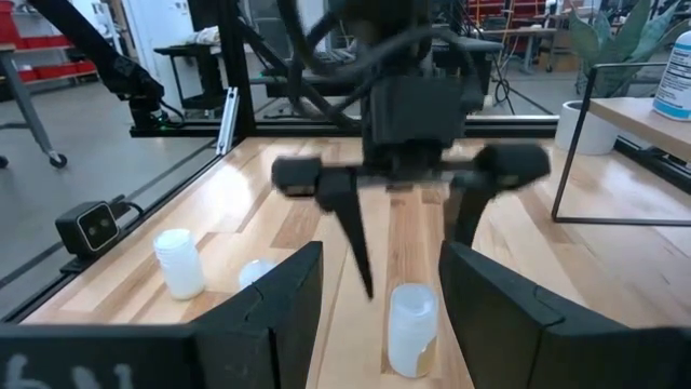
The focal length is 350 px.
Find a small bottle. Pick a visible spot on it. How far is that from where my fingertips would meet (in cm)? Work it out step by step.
Where the fingertips would meet: pixel (382, 260), depth ~ 10.9 cm
Small bottle: pixel (414, 311), depth ~ 22.2 cm
Forward = object depth - fingertip depth = 22.2 - 10.9 = 11.3 cm
Right of the fingertips ~ 3.1 cm
Down from the fingertips ~ 5.2 cm
Straight-line distance = sqrt(forward**2 + right**2 + down**2) = sqrt(11.3**2 + 3.1**2 + 5.2**2) = 12.8 cm
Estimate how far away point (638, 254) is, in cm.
36.5
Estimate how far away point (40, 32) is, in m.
3.573
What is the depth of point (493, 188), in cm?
23.0
